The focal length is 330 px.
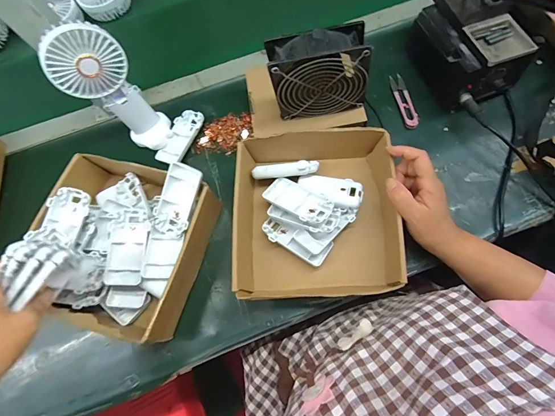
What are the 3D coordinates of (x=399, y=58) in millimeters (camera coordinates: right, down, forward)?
(207, -253, 523)

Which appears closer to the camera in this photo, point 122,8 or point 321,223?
point 321,223

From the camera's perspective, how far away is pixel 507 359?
0.793 ft

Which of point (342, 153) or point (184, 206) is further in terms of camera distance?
point (342, 153)

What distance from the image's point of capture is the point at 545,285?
35.5 centimetres

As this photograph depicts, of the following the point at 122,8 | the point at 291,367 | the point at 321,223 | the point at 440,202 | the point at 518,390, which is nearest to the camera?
the point at 518,390

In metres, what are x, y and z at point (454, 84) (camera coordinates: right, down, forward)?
(0.267, -0.185, 0.461)

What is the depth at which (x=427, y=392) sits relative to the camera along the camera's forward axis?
0.784 ft

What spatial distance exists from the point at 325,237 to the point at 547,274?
265 millimetres

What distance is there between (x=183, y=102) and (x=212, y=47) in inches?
9.59

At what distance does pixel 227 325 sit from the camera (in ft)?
1.485

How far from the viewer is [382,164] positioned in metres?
0.454

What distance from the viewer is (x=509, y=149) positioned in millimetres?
444

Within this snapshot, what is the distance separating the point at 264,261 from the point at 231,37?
512 millimetres

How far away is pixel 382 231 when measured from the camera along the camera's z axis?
17.52 inches

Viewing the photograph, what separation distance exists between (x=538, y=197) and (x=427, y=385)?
353 millimetres

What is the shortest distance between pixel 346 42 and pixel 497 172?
0.969 feet

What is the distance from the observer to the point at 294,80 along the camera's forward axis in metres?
0.380

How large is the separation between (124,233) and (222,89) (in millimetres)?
274

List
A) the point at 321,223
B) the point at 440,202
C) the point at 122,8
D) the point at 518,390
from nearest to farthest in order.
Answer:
the point at 518,390 < the point at 440,202 < the point at 321,223 < the point at 122,8

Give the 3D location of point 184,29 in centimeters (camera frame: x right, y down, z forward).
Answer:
(-19.6, -38.3, 69.6)

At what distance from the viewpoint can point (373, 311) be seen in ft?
1.408

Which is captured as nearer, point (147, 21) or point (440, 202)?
point (440, 202)
